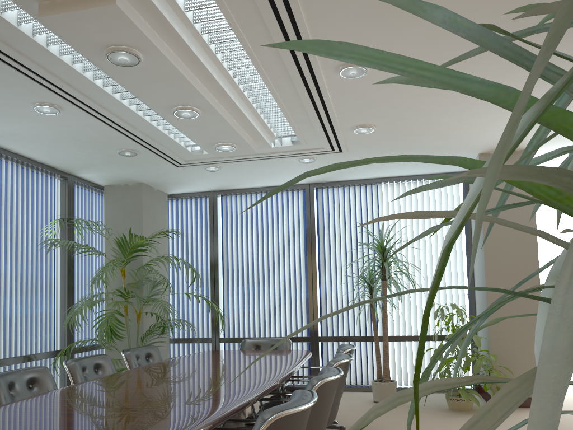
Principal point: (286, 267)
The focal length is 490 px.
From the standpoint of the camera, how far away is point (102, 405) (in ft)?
9.17

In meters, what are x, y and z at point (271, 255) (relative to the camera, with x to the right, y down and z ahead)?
(-0.23, -0.19, 7.49)

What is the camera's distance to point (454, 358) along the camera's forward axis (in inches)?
225

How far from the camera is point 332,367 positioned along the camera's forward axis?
3344mm

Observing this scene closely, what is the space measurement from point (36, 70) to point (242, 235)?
4.34 meters

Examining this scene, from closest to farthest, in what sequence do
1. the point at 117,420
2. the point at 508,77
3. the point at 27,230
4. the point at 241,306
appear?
the point at 117,420
the point at 508,77
the point at 27,230
the point at 241,306

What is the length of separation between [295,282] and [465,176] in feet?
23.6

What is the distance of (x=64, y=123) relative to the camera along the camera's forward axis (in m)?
4.66

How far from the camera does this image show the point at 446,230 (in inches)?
275

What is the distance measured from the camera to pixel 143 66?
3202mm

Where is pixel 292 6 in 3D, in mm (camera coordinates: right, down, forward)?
(38, -1524, 2882)

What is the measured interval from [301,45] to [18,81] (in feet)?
13.8

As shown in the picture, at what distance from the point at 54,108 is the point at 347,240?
430cm

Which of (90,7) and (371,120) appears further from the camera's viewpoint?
(371,120)

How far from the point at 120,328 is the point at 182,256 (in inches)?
70.8

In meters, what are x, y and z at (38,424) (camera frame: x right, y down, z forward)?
(-1.20, 0.76, 2.39)

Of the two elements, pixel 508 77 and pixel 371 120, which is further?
pixel 371 120

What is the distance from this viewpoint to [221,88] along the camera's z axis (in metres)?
3.75

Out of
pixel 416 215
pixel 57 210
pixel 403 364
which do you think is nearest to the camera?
pixel 416 215

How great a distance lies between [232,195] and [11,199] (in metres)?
3.10

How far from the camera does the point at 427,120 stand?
15.9 ft

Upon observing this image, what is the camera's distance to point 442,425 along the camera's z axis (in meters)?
5.05

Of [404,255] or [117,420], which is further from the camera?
[404,255]
